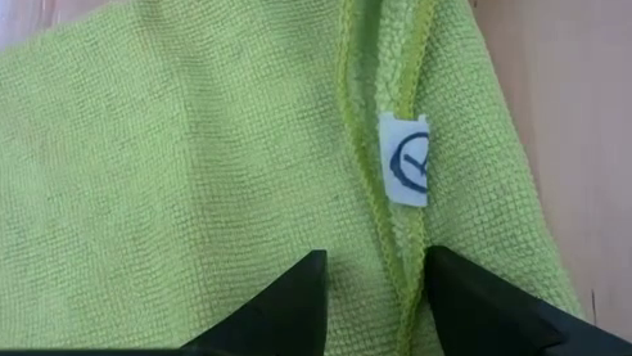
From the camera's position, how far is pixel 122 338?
0.125 meters

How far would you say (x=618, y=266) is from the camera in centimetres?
9.5

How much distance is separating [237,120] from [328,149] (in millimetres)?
32

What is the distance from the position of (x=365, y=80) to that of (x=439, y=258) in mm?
54

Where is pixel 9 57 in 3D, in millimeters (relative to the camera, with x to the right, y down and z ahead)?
(-117, -46, 166)

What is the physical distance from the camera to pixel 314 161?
0.120 meters

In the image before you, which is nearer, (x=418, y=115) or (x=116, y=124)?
(x=418, y=115)

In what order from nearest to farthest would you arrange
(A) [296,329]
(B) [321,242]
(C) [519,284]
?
1. (A) [296,329]
2. (C) [519,284]
3. (B) [321,242]

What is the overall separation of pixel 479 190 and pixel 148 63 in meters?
0.115

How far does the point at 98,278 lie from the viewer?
0.132m

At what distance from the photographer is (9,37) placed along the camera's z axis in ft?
0.578

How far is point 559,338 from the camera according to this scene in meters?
0.058

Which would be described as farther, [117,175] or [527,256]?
[117,175]

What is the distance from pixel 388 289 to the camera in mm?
105

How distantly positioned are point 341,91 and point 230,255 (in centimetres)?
5.6

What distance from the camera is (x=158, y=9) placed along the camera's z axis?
0.492 feet

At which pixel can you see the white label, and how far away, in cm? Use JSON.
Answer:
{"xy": [407, 162], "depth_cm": 10.1}

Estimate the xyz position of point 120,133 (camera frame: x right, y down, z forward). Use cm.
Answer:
(-6.5, -1.5, 14.3)
